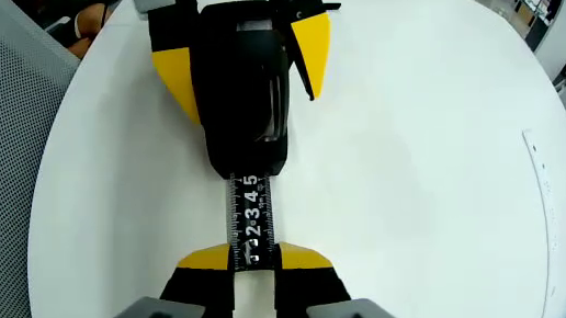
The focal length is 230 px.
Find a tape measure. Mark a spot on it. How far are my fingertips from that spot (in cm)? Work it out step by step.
Where the fingertips would meet: at (263, 242), depth ~ 12.5 cm
Tape measure: at (251, 238), depth ~ 11.5 cm
Forward = object depth - fingertip depth = 11.5 - 12.5 = -1.0 cm
Right of the fingertips ~ -0.7 cm
Down from the fingertips ~ -0.8 cm
Distance = sqrt(forward**2 + right**2 + down**2) = sqrt((-1.0)**2 + (-0.7)**2 + (-0.8)**2) = 1.5 cm
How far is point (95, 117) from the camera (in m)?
0.173
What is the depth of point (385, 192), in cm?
13.4
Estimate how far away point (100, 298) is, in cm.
10.0
